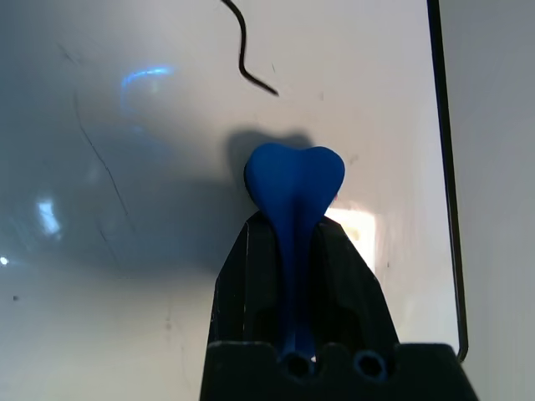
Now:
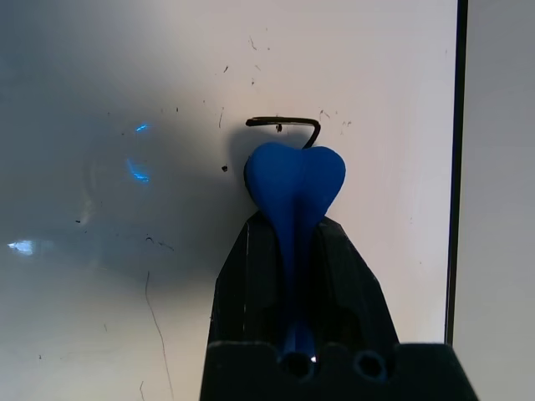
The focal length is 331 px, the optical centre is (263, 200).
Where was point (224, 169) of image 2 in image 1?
moved
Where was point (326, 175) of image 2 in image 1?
on the gripper
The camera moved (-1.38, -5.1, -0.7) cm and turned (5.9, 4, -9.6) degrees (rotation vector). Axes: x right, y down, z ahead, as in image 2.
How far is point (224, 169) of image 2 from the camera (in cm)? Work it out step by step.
Match in image 1: it moved, so can't triangulate
Depth by eye ≈ 14.0 cm
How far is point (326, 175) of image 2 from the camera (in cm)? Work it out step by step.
Match in image 1: it moves with the camera, so can't triangulate
Depth by eye ≈ 11.5 cm
